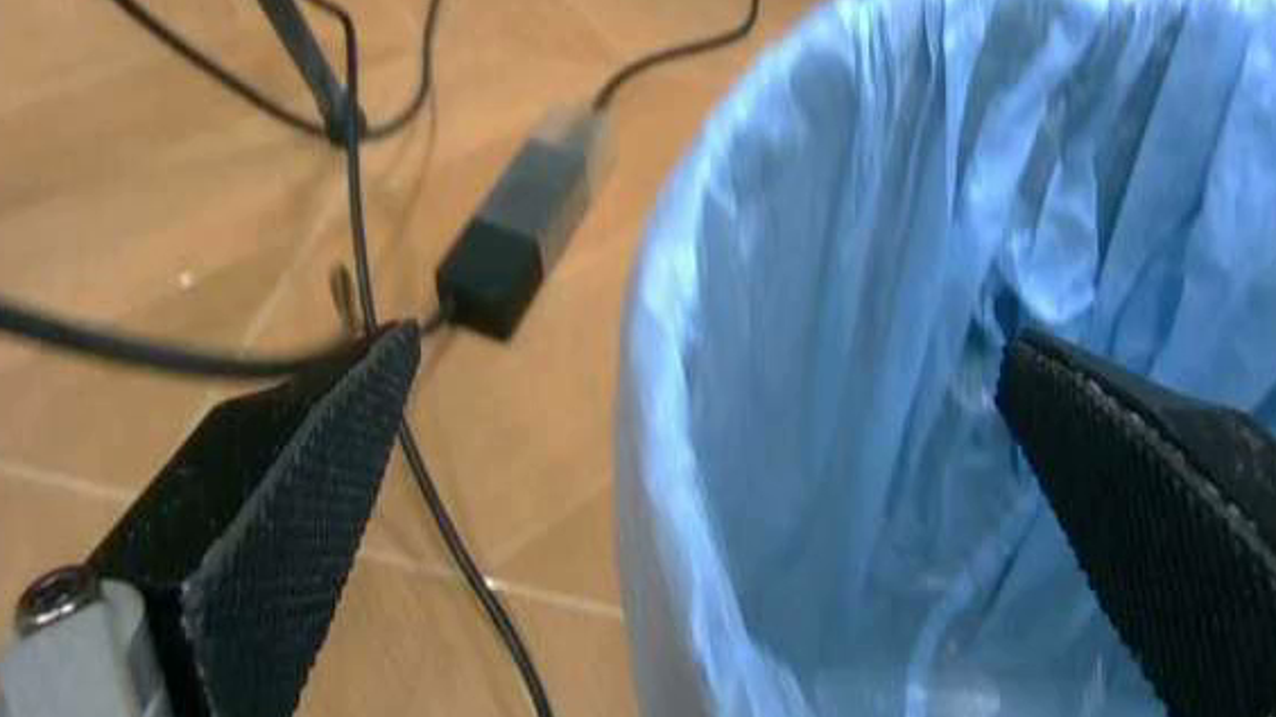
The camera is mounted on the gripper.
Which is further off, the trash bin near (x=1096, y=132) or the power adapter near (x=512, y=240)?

The power adapter is farther.

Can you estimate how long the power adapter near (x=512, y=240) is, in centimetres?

About 16.7 centimetres, I think.

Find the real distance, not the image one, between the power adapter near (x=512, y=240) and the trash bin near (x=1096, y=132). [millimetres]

roughly 354 millimetres

